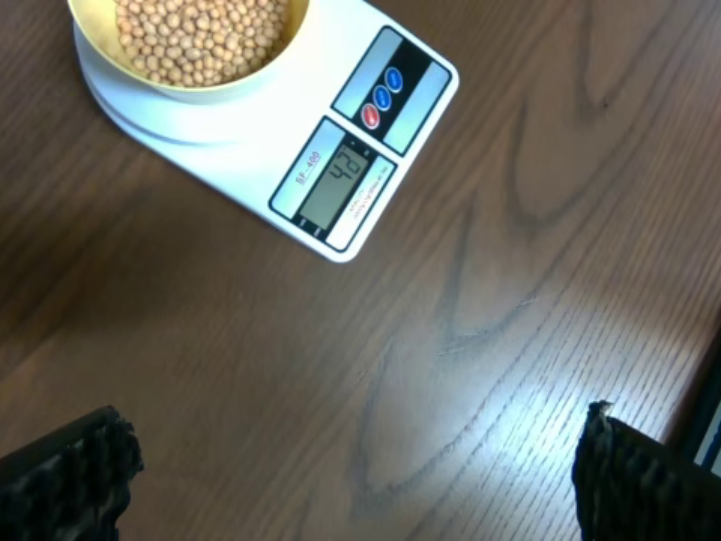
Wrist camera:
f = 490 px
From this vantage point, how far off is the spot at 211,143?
About 28.6 centimetres
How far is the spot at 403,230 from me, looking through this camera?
About 32.2 centimetres
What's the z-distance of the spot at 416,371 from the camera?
About 31.5 centimetres
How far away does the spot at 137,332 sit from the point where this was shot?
About 29.9 centimetres
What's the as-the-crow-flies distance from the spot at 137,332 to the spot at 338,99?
About 19.0 centimetres
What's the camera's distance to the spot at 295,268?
About 31.3 centimetres
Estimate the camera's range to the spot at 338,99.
About 30.4 centimetres
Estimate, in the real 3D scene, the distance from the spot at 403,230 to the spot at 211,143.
About 13.1 centimetres
